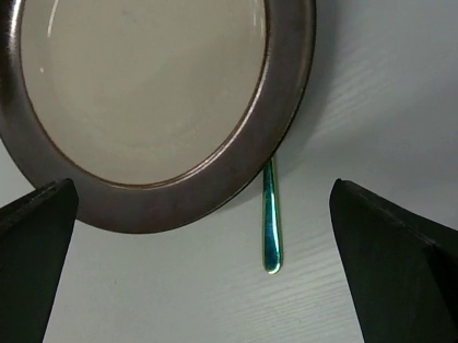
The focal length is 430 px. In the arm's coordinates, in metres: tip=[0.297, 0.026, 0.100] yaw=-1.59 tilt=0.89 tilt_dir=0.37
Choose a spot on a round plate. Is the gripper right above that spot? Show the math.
Round plate: at (292, 10)
Where the gripper would land: (265, 162)
Offset right in the image ≈ 0.014 m
Offset up in the image ≈ 0.074 m
Image right, in the arm's axes = (cos(yaw), sin(yaw)) = (cos(-1.59), sin(-1.59)) = (-0.019, -1.000)
Image up, in the arm's axes = (-sin(yaw), cos(yaw)) = (1.000, -0.019)
Move = offset right * image right + offset up * image up = 0.014 * (-0.019, -1.000) + 0.074 * (1.000, -0.019) = (0.074, -0.015) m
Target = tip + move = (0.297, 0.026) + (0.074, -0.015) = (0.371, 0.011) m
Length of the move = sqrt(0.074^2 + (-0.015)^2) = 0.076 m
Lined up (within 0.02 m)? 0.076 >= 0.02, so no
